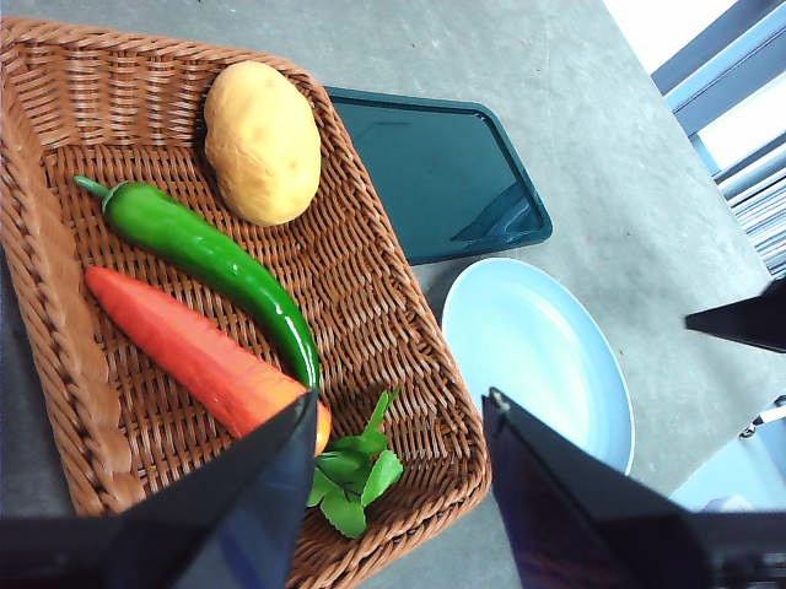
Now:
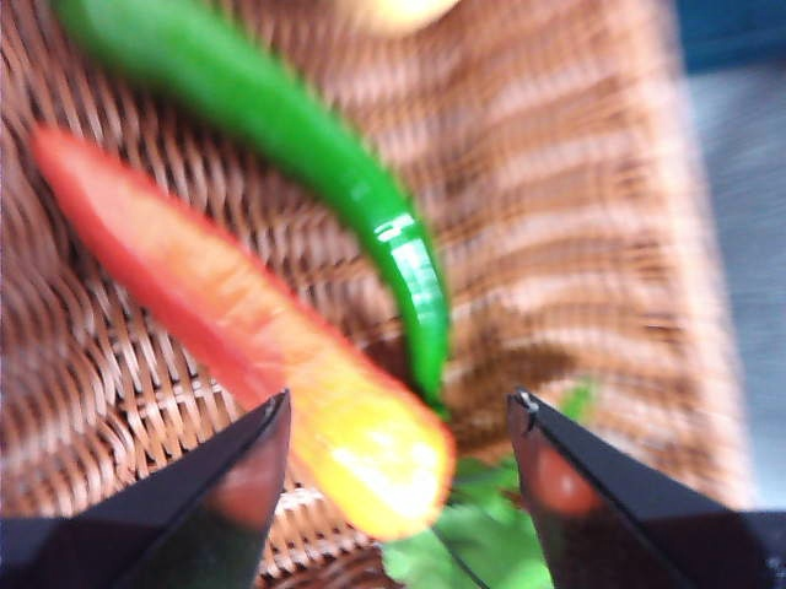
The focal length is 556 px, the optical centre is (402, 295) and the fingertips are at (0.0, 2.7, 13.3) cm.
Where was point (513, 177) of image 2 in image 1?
[336, 298]
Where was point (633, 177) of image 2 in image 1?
[396, 279]
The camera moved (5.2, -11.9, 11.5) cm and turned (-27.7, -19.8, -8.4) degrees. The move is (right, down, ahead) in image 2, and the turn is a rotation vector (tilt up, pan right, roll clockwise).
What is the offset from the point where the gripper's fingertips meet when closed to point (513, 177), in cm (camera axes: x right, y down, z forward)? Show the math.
Same point in image 1: (336, 298)
Lens distortion: small
Corrected for the turn = (336, 298) rotated by (27.7, 19.8, 8.4) degrees = (561, 6)
Shift in y = 6 − 177 = -171 px
Pixels from centre = 6 − 295 = -289 px
Depth = (focal length × move down − pixels from centre × move ahead) / shift = (556 × (-11.9) − (-289) × 11.5) / (-171) = (-6616.4 − (-3323.5)) / (-171) = -3292.9 / (-171) = 19.3 cm
Right of the camera = (x − centre x) × depth / focal length = (513 − 402) × 19.3 / 556 = 3.9 cm
Down from the camera = (y − centre y) × depth / focal length = (177 − 295) × 19.3 / 556 = -4.1 cm
From the fingertips = (right, down, depth) − fingertips = (3.9, -4.1, 19.3) − (0.0, 2.7, 13.3) = (3.9, -6.8, 6.0) cm
Between the fingers? no
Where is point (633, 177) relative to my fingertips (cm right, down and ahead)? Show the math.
Same point in image 1: (396, 279)
Lens distortion: small
Corrected for the turn = (396, 279) rotated by (27.7, 19.8, 8.4) degrees = (640, -15)
Shift in y = -15 − 177 = -192 px
Pixels from centre = -15 − 295 = -310 px
Depth = (focal length × move down − pixels from centre × move ahead) / shift = (556 × (-11.9) − (-310) × 11.5) / (-192) = (-6616.4 − (-3565)) / (-192) = -3051.4 / (-192) = 15.9 cm
Right of the camera = (x − centre x) × depth / focal length = (633 − 402) × 15.9 / 556 = 6.6 cm
Down from the camera = (y − centre y) × depth / focal length = (177 − 295) × 15.9 / 556 = -3.4 cm
From the fingertips = (right, down, depth) − fingertips = (6.6, -3.4, 15.9) − (0.0, 2.7, 13.3) = (6.6, -6.1, 2.6) cm
Between the fingers? no
